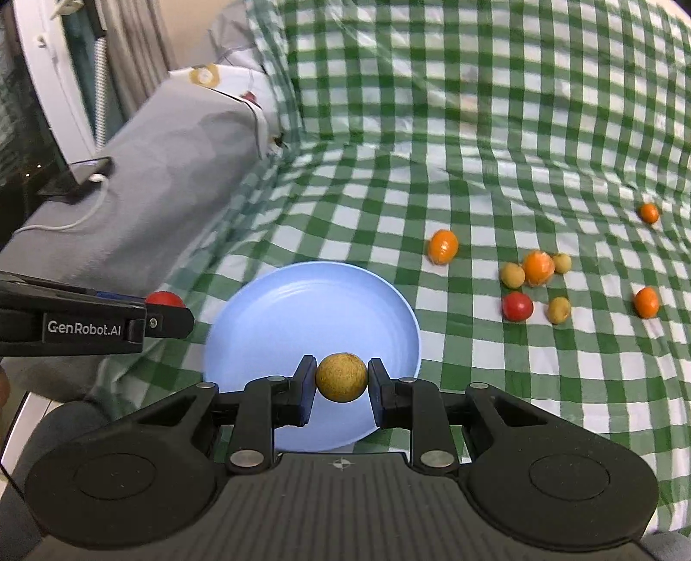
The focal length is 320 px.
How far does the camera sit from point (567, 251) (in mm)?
341

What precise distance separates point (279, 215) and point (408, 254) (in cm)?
18.1

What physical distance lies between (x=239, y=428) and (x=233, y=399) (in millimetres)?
23

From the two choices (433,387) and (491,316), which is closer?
(433,387)

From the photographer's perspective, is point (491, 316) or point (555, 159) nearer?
point (491, 316)

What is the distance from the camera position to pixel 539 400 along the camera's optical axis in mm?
236

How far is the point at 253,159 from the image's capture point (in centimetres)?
51.7

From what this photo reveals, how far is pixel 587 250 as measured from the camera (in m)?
0.334

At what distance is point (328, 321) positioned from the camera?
1.033 ft

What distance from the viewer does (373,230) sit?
1.336 ft

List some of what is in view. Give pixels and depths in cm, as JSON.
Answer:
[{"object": "red tomato", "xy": [517, 306], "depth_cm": 28.8}, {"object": "green checked cloth", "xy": [496, 129], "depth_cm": 49.2}, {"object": "yellow-brown round fruit", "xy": [340, 376], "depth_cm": 12.8}, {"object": "phone", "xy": [77, 174], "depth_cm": 27.8}, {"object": "grey cushion", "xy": [164, 172], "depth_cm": 34.5}]

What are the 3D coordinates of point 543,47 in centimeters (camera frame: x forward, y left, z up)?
(36.0, -34.9, 42.2)

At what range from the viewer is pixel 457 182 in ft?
1.424

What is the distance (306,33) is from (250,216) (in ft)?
1.248

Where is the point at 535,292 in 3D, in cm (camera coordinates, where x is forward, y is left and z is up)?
(31.6, -21.5, -0.4)

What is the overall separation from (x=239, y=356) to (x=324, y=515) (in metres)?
0.271

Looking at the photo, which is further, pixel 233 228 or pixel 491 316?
pixel 233 228

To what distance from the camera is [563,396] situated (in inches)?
9.20
